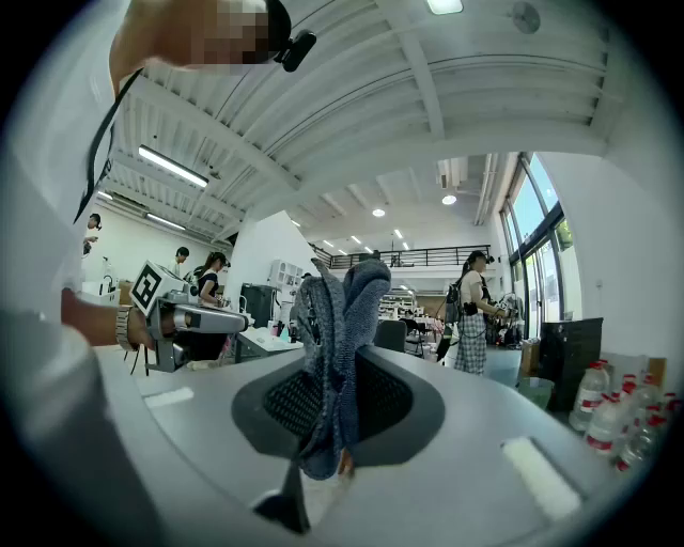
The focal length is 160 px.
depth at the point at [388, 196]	6.64 m
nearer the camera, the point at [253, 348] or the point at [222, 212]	the point at [253, 348]
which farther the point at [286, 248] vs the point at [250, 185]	the point at [286, 248]
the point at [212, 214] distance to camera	3.41 m
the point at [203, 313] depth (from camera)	0.17 m
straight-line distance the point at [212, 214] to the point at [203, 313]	4.79 m
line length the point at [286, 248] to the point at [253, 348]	3.75 m
